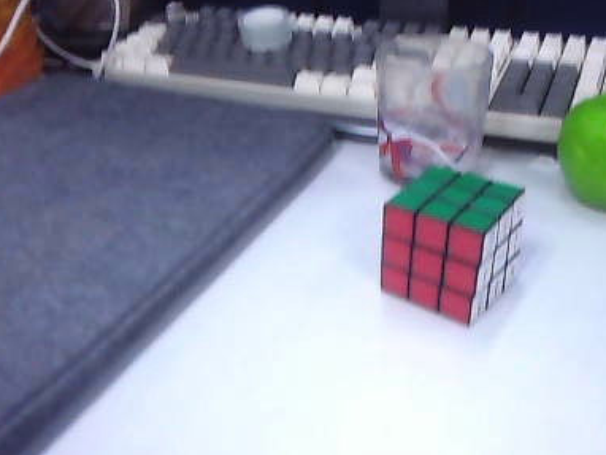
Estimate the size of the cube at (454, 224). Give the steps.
Real span ~ 7.6 cm
Endpoints: (430, 308), (470, 173)
Apparent span = sqrt((470 - 430)**2 + (308 - 173)**2) = 141 px
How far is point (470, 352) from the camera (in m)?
0.352
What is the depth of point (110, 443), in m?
0.301
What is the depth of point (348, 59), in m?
0.604
